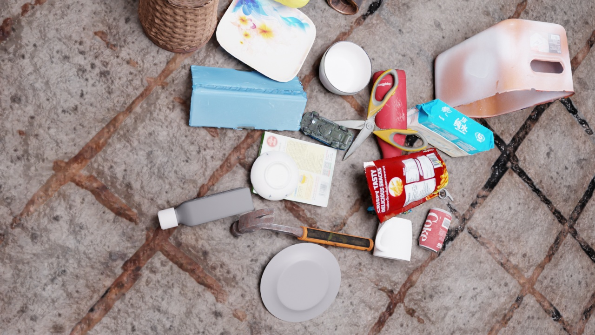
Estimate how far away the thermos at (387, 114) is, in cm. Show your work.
Edges: (384, 71), (389, 158)
True size parallel to the image plane ≈ 19.8 cm
Size in the image = sqrt((389 - 384)^2 + (158 - 71)^2) = 87 px
Focal length ≈ 430 px
Depth = focal length * true size / size in the image = 430 * 19.8 / 87 = 97.9 cm
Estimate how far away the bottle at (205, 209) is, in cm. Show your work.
Edges: (159, 221), (251, 197)
True size parallel to the image plane ≈ 18.5 cm
Size in the image = sqrt((251 - 159)^2 + (221 - 197)^2) = 95 px
Depth = focal length * true size / size in the image = 430 * 18.5 / 95 = 83.7 cm
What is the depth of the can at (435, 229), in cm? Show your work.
Edges: (442, 209), (428, 249)
True size parallel to the image plane ≈ 10.1 cm
Size in the image = sqrt((442 - 428)^2 + (249 - 209)^2) = 42 px
Depth = focal length * true size / size in the image = 430 * 10.1 / 42 = 103.4 cm
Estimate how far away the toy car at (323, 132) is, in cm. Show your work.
Edges: (301, 118), (351, 143)
True size parallel to the image plane ≈ 12.2 cm
Size in the image = sqrt((351 - 301)^2 + (143 - 118)^2) = 56 px
Depth = focal length * true size / size in the image = 430 * 12.2 / 56 = 93.7 cm
